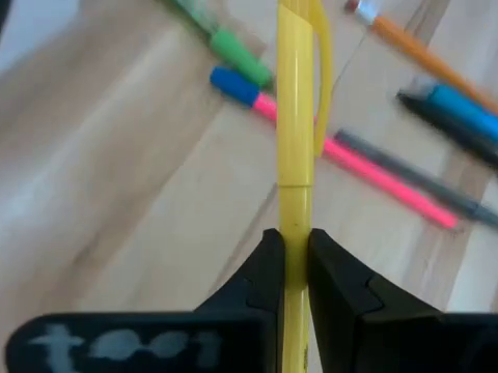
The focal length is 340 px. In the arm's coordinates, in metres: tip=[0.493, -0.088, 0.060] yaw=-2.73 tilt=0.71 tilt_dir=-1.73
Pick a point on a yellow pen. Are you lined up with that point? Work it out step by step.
Yellow pen: pixel (302, 19)
Spot straight below the gripper: (239, 255)
Error right in the picture ≈ -0.012 m (measured in the arm's xy plane; from this camera angle, the point appears right of the landing spot)
Error up in the picture ≈ 0.063 m
Picture right, in the arm's axes = (cos(yaw), sin(yaw)) = (cos(-2.73), sin(-2.73)) = (-0.916, -0.400)
Picture up, in the arm's axes = (-sin(yaw), cos(yaw)) = (0.400, -0.916)
Move = error right · picture right + error up · picture up = -0.012 · (-0.916, -0.400) + 0.063 · (0.400, -0.916) = (0.036, -0.053) m
New position = tip + move = (0.493, -0.088) + (0.036, -0.053) = (0.529, -0.141) m
Distance to move = √(0.036² + (-0.053)²) = 0.064 m
Lined up (within 0.02 m)? 0.064 ≥ 0.02, so no
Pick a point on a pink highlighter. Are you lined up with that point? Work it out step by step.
Pink highlighter: pixel (226, 79)
Spot straight below the gripper: (239, 255)
Error right in the picture ≈ -0.012 m
Error up in the picture ≈ 0.085 m
Picture right, in the arm's axes = (cos(yaw), sin(yaw)) = (cos(-2.73), sin(-2.73)) = (-0.916, -0.400)
Picture up, in the arm's axes = (-sin(yaw), cos(yaw)) = (0.400, -0.916)
Move = error right · picture right + error up · picture up = -0.012 · (-0.916, -0.400) + 0.085 · (0.400, -0.916) = (0.045, -0.073) m
New position = tip + move = (0.493, -0.088) + (0.045, -0.073) = (0.538, -0.161) m
Distance to move = √(0.045² + (-0.073)²) = 0.086 m
Lined up (within 0.02 m)? 0.086 ≥ 0.02, so no
